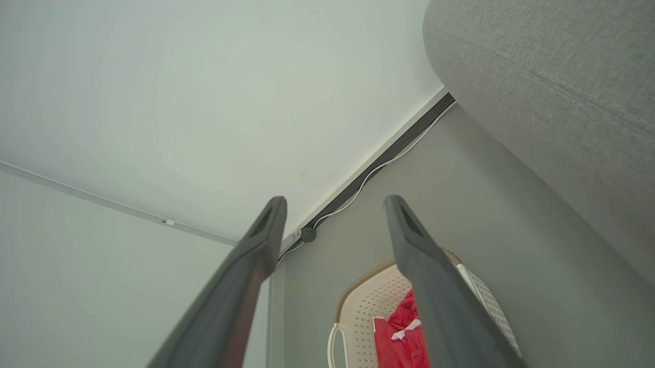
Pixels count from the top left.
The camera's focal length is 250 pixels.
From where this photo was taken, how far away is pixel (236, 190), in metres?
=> 0.78
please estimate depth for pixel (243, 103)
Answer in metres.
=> 0.59
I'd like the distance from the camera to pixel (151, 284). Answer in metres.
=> 0.66
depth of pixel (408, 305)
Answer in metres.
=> 0.46
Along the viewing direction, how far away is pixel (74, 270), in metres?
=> 0.58
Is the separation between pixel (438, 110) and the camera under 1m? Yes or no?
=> Yes
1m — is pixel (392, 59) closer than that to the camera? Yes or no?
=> Yes
